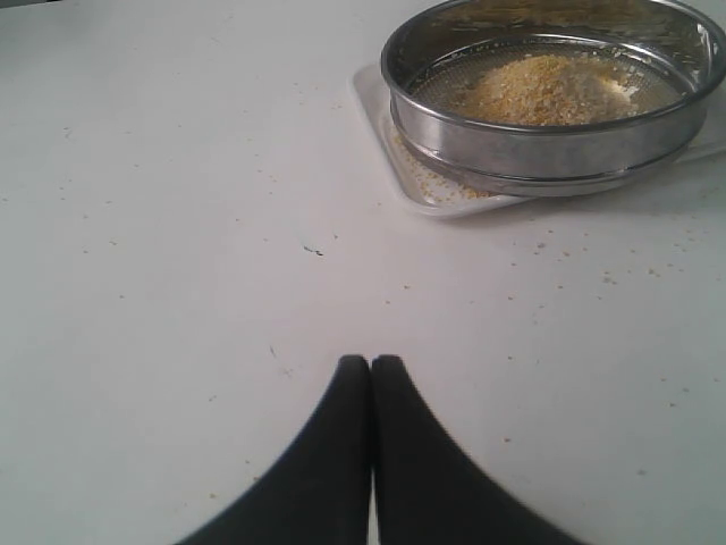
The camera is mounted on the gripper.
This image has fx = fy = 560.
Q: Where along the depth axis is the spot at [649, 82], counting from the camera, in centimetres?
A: 39.0 cm
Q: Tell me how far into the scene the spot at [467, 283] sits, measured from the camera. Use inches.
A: 11.7 in
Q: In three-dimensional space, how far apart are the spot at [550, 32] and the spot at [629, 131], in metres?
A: 0.198 m
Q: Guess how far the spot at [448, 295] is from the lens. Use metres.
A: 0.293 m
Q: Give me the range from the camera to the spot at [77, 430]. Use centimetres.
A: 25.6 cm
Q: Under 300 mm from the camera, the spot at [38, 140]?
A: No
